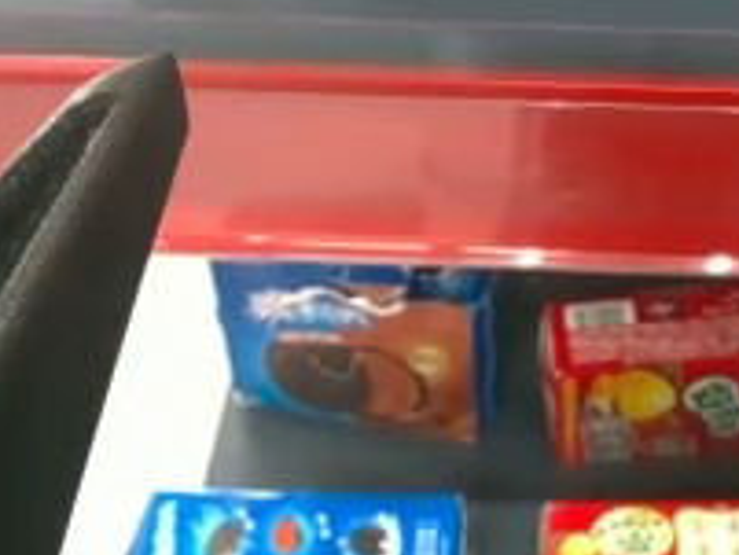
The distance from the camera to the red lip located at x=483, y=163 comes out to 9.4 in.
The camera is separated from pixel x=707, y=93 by 8.7 in.
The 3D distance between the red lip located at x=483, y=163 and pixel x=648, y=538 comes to 13.2 in.
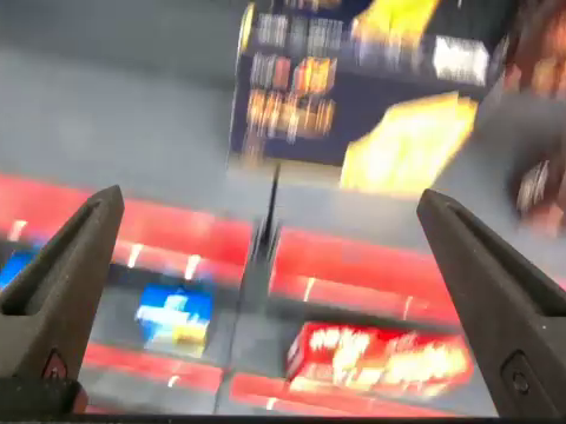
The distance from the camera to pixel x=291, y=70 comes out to 9.3 in.
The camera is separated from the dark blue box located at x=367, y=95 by 9.9 in.
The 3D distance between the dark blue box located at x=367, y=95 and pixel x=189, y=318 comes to 15.1 in.
